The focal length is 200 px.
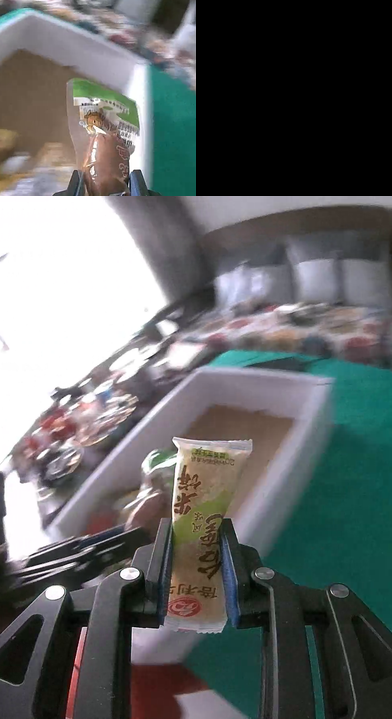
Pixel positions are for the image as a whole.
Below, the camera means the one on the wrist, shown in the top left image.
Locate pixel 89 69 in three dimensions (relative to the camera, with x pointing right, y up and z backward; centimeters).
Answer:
(-2.1, 6.7, -46.1)

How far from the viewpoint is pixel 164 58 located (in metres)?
1.028

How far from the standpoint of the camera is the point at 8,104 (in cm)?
33.1

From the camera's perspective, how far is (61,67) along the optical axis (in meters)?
0.464

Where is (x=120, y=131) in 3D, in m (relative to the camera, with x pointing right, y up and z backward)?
(0.018, -0.026, -0.150)

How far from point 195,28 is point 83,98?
1.381 metres

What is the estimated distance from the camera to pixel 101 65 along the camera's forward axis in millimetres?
450

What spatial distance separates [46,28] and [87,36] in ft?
0.318

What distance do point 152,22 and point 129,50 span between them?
2.150 feet

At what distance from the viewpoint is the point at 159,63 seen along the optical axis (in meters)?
0.945

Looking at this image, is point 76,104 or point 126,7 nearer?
point 76,104

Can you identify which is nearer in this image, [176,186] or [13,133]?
[13,133]

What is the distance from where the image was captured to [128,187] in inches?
4.51

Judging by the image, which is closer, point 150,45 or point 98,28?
point 98,28

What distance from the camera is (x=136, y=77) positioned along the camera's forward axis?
41.5cm

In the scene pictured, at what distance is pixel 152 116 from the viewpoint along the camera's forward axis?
1.608 ft

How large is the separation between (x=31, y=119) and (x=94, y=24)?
74.3cm
